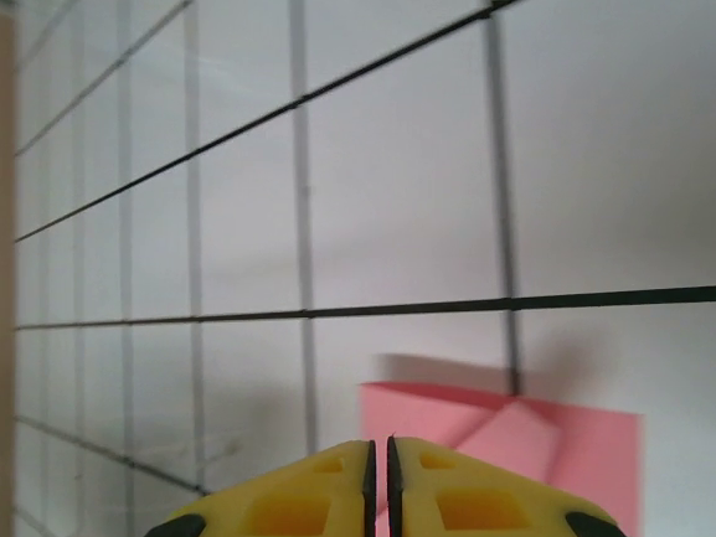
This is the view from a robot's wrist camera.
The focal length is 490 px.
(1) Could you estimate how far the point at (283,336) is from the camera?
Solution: 9.3 inches.
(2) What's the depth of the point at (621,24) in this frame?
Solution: 5.4 inches.
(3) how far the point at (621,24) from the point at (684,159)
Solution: 1.7 inches.
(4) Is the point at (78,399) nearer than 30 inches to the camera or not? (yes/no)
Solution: Yes.
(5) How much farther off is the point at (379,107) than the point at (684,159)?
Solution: 2.9 inches.
